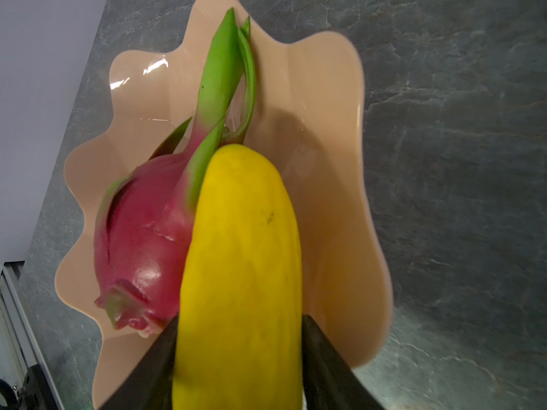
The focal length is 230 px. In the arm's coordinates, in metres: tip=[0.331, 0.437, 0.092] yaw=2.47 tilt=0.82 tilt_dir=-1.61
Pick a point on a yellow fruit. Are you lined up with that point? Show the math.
Yellow fruit: at (238, 342)
Going straight down, the gripper lands at: (237, 329)
Offset right in the picture ≈ 0.012 m
Offset up in the picture ≈ 0.003 m
Picture right, in the arm's axes = (cos(yaw), sin(yaw)) = (cos(2.47), sin(2.47)) = (-0.783, 0.622)
Picture up, in the arm's axes = (-sin(yaw), cos(yaw)) = (-0.622, -0.783)
Move = offset right × picture right + offset up × picture up = 0.012 × (-0.783, 0.622) + 0.003 × (-0.622, -0.783) = (-0.011, 0.005) m
Target = tip + move = (0.331, 0.437) + (-0.011, 0.005) = (0.320, 0.442) m
Distance to move = √((-0.011)² + 0.005²) = 0.012 m
Lined up (within 0.02 m)? 0.012 < 0.02, so yes
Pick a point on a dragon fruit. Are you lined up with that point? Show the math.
Dragon fruit: at (145, 218)
Going straight down, the gripper lands at: (237, 329)
Offset right in the picture ≈ -0.053 m
Offset up in the picture ≈ 0.044 m
Picture right, in the arm's axes = (cos(yaw), sin(yaw)) = (cos(2.47), sin(2.47)) = (-0.783, 0.622)
Picture up, in the arm's axes = (-sin(yaw), cos(yaw)) = (-0.622, -0.783)
Move = offset right × picture right + offset up × picture up = -0.053 × (-0.783, 0.622) + 0.044 × (-0.622, -0.783) = (0.014, -0.067) m
Target = tip + move = (0.331, 0.437) + (0.014, -0.067) = (0.345, 0.370) m
Distance to move = √(0.014² + (-0.067)²) = 0.068 m
Lined up (within 0.02 m)? 0.068 ≥ 0.02, so no
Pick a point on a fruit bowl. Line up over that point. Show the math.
Fruit bowl: at (323, 56)
Going straight down, the gripper lands at: (237, 329)
Offset right in the picture ≈ 0.039 m
Offset up in the picture ≈ 0.107 m
Picture right, in the arm's axes = (cos(yaw), sin(yaw)) = (cos(2.47), sin(2.47)) = (-0.783, 0.622)
Picture up, in the arm's axes = (-sin(yaw), cos(yaw)) = (-0.622, -0.783)
Move = offset right × picture right + offset up × picture up = 0.039 × (-0.783, 0.622) + 0.107 × (-0.622, -0.783) = (-0.097, -0.060) m
Target = tip + move = (0.331, 0.437) + (-0.097, -0.060) = (0.234, 0.377) m
Distance to move = √((-0.097)² + (-0.060)²) = 0.114 m
Lined up before moving (within 0.02 m)? 0.114 ≥ 0.02, so no
